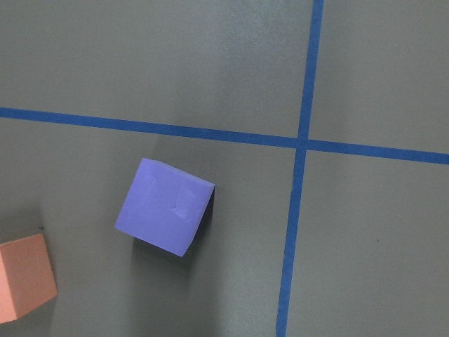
| the purple block near (165, 206) width, estimated | 0.06 meters |
| range to the purple block near (165, 206) | 0.26 meters |
| the orange block near (25, 276) distance to camera | 0.29 meters |
